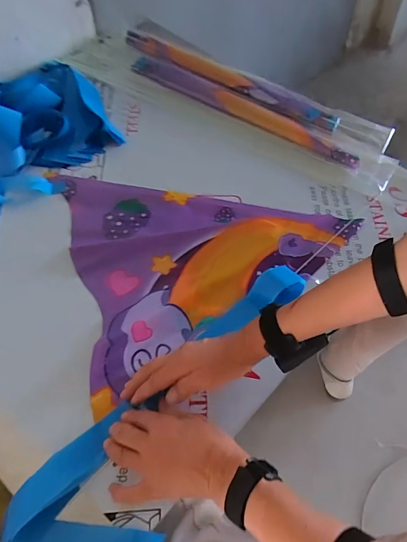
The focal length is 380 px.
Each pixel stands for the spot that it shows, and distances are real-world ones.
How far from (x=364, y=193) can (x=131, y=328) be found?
45.0 cm

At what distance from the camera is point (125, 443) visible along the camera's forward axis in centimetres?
40.6

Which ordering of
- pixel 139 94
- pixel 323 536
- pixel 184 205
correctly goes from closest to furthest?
pixel 323 536 < pixel 184 205 < pixel 139 94

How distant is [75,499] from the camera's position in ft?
1.384

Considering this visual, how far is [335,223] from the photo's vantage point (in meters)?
0.622

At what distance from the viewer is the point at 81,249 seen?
23.73 inches

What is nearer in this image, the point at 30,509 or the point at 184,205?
the point at 30,509

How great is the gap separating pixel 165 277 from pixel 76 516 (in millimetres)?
315

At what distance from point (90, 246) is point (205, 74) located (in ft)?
1.534

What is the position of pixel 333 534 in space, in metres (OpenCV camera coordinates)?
(0.105, 0.214, 0.282)

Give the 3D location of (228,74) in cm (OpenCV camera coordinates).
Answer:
(5.7, -40.4, 83.5)

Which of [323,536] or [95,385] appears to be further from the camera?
[95,385]

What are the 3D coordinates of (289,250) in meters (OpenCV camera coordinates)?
(0.138, -0.030, 0.594)

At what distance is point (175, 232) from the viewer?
0.611m

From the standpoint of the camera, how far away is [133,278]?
0.584 metres

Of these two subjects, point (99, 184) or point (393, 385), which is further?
point (393, 385)

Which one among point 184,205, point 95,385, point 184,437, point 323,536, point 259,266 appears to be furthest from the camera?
point 184,205

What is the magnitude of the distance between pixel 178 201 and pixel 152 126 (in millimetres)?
202

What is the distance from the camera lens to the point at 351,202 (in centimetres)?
64.2

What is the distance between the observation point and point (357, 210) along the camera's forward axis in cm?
63.3

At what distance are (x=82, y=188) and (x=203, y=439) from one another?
1.541 ft

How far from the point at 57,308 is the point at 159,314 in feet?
0.478

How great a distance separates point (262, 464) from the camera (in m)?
0.366
